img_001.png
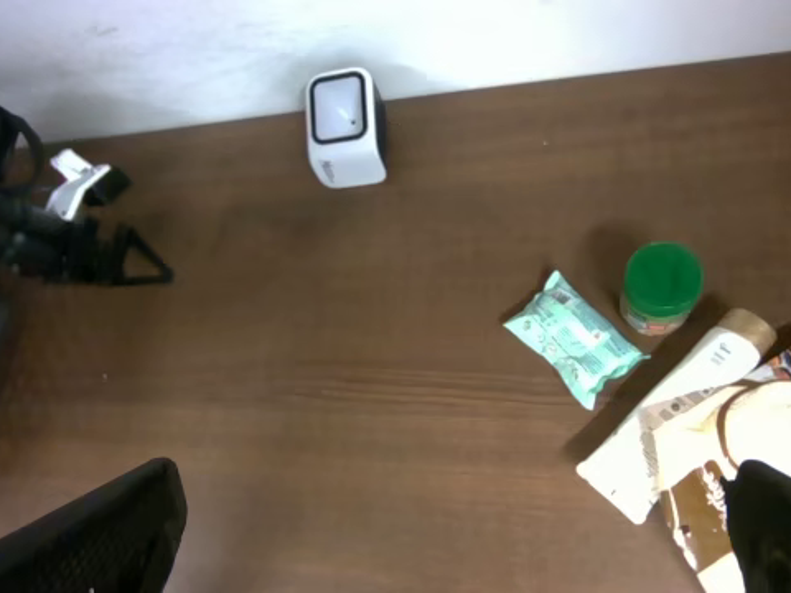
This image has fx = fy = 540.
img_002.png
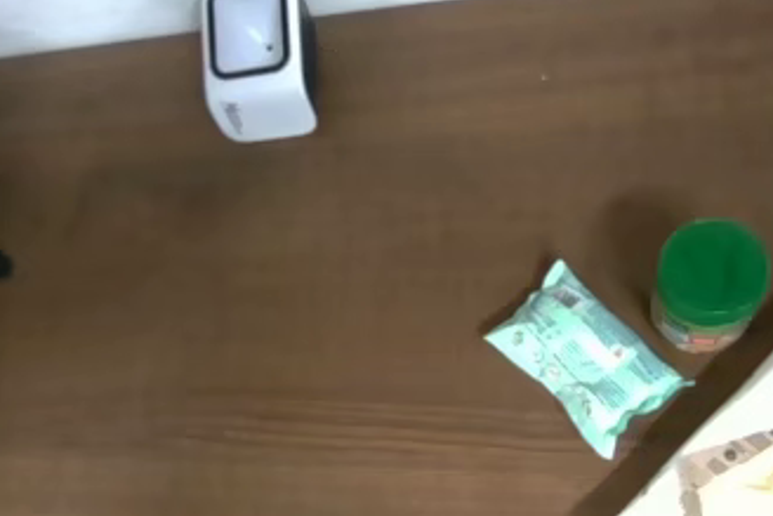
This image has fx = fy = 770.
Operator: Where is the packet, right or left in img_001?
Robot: right
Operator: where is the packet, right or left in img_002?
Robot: right
